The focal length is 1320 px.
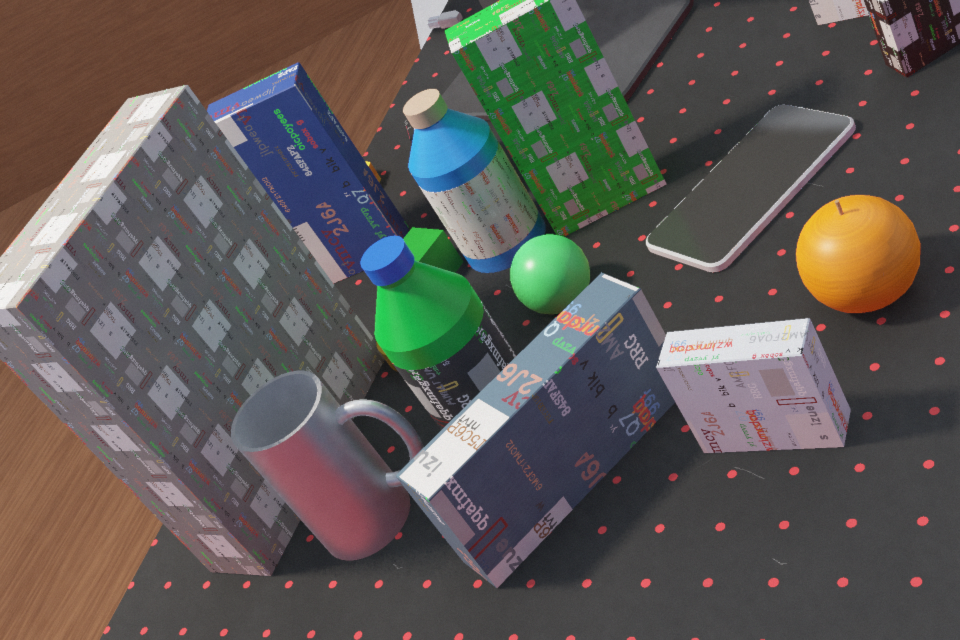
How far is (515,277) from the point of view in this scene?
3.038 feet

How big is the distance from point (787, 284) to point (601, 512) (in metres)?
0.200

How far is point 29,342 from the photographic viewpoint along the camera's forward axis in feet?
2.513

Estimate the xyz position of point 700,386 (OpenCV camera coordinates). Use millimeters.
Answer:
(124, 38, 744)

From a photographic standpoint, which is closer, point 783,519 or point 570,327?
point 783,519

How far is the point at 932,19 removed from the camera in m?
0.937

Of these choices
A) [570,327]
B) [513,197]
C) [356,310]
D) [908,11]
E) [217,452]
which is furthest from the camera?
[356,310]

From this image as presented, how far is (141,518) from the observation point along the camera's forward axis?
2435 millimetres

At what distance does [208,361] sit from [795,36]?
1.772 feet

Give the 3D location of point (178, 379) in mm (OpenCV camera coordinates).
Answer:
(-191, 38, 835)

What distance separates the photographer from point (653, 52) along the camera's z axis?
1.129 metres

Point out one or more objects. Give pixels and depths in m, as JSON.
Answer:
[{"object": "bottle", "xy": [470, 183], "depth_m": 0.970}, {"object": "plug", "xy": [445, 20], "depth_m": 1.366}]

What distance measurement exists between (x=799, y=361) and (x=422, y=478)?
0.723 feet

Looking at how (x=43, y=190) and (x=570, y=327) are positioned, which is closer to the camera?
(x=570, y=327)

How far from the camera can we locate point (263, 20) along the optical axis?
3.586m

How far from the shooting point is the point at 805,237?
0.793 metres

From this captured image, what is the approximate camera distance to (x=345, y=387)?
3.178ft

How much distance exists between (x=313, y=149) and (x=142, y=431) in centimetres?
31.3
